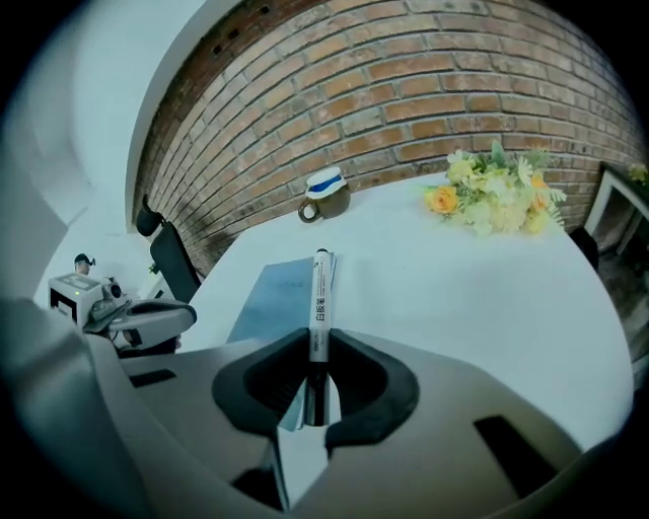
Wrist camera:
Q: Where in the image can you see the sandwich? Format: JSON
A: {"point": null}
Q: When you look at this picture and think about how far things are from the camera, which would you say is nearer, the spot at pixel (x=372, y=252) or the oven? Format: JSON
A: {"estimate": null}
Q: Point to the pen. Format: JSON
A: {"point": [319, 299]}
